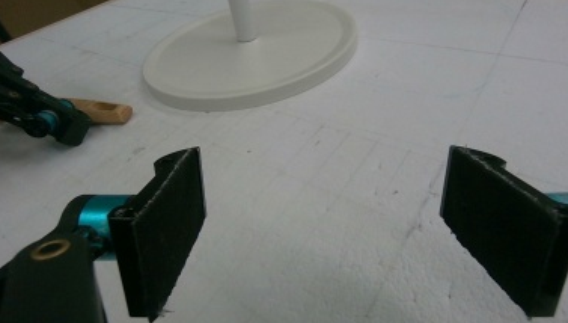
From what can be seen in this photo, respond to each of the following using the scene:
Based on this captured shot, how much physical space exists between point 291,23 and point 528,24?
21.0 centimetres

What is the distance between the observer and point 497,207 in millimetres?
73

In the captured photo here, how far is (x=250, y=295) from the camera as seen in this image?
0.141 metres

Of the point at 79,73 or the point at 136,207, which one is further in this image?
the point at 79,73

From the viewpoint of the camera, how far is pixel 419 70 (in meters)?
0.247

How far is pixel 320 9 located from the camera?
34.4 cm

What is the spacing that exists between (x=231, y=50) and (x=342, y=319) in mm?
251

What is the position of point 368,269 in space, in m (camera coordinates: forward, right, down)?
(0.140, 0.036, 0.046)

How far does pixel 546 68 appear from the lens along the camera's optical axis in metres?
0.222

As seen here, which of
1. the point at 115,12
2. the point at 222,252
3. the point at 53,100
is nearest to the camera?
the point at 222,252

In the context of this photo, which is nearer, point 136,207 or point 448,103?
point 136,207

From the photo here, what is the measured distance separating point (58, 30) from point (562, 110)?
1.981 feet

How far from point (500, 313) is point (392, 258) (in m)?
0.042

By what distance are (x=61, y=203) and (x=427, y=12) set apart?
352mm

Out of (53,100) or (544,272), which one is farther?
(53,100)

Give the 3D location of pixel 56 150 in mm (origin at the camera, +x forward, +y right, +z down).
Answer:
(249, -173, -9)

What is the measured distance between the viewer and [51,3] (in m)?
1.495

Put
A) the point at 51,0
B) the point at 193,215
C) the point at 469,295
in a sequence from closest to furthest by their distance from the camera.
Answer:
the point at 193,215 → the point at 469,295 → the point at 51,0

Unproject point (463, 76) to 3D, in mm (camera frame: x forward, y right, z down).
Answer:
(232, 129, -61)

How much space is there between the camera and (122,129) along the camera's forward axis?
256 millimetres

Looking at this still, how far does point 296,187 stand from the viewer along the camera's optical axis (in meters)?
0.182

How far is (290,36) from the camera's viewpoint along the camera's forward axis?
30.4cm

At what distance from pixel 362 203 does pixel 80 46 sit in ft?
1.405
